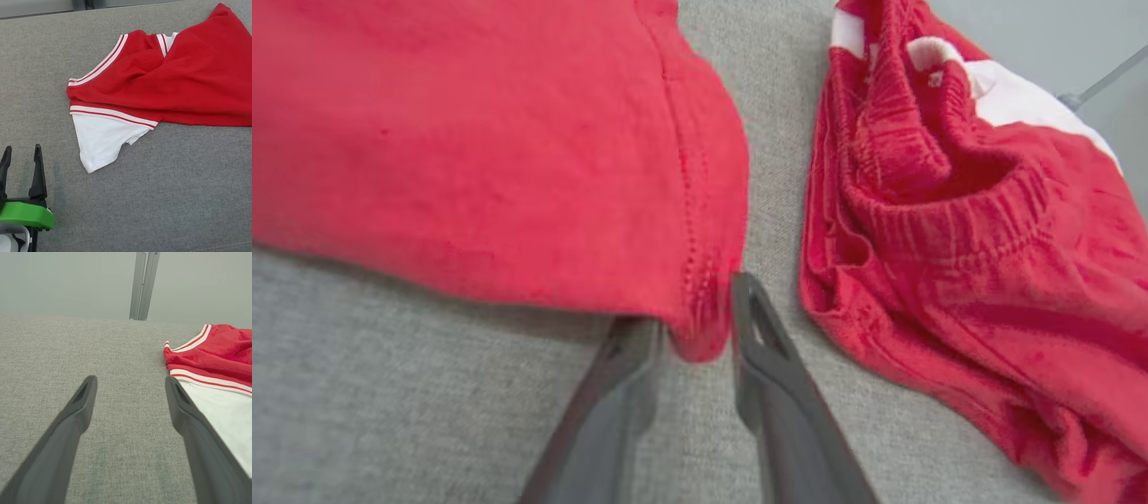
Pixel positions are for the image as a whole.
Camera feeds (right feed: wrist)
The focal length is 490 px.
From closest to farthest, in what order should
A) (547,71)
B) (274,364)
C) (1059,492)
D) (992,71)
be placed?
1. (274,364)
2. (547,71)
3. (1059,492)
4. (992,71)

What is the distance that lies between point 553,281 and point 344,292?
4.2 cm

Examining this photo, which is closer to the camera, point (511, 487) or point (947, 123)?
point (511, 487)

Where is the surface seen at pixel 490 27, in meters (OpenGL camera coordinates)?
(-0.054, 0.058, -0.122)

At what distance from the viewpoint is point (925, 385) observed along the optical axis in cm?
14.1

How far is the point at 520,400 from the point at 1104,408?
153mm

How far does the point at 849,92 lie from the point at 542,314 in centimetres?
12.7

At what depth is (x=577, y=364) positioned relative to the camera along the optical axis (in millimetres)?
108

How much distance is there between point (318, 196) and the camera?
0.293 ft

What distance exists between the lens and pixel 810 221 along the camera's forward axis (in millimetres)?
152

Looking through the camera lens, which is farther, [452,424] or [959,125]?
[959,125]

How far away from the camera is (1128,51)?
0.646 m

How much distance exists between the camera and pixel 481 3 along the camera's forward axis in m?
0.124

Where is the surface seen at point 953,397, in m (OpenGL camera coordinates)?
(0.074, -0.043, -0.144)

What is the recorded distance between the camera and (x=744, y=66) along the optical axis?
0.598 ft

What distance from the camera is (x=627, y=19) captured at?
0.146m
